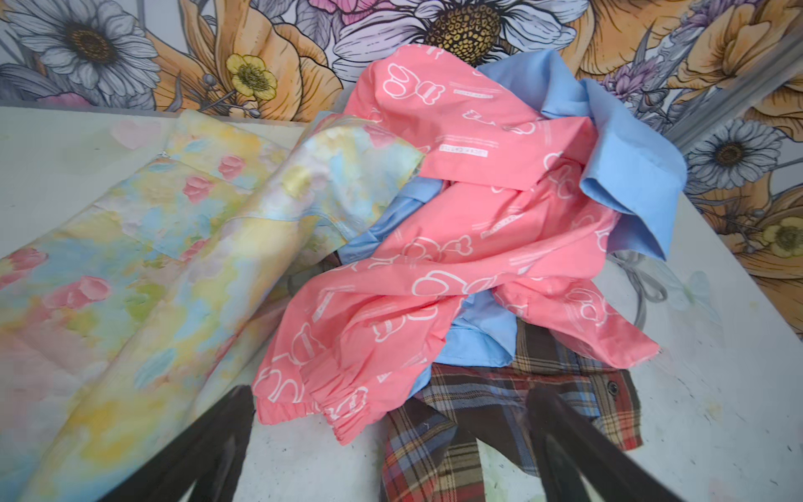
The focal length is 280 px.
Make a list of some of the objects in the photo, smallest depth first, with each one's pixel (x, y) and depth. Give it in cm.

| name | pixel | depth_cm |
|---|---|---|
| brown plaid shirt | [432, 452] | 21.5 |
| light blue cloth | [632, 170] | 22.5 |
| yellow floral cloth | [120, 324] | 23.1 |
| pink printed cloth | [514, 220] | 24.2 |
| light blue cloth | [418, 191] | 25.4 |
| light blue cloth | [484, 333] | 28.8 |

